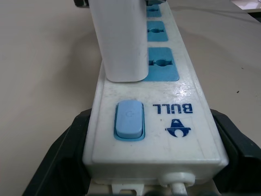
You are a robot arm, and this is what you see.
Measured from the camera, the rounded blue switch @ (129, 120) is seven centimetres away.
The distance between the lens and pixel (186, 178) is six centimetres.
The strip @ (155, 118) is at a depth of seven centimetres.
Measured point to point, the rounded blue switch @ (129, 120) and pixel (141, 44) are three centimetres apart.
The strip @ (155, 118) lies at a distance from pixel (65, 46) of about fifteen centimetres.
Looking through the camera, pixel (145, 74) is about eight centimetres away.
